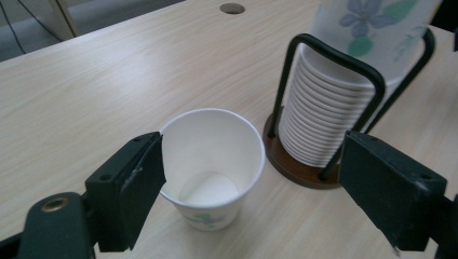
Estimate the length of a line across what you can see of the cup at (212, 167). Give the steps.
Actual size ≈ 9.6 cm
Edge pixels: (211, 230), (214, 108)
Size in the image = sqrt((214 - 211)^2 + (230 - 108)^2) = 122 px
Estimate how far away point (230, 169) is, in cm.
21.7
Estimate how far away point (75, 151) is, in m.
0.235
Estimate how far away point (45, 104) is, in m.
0.273
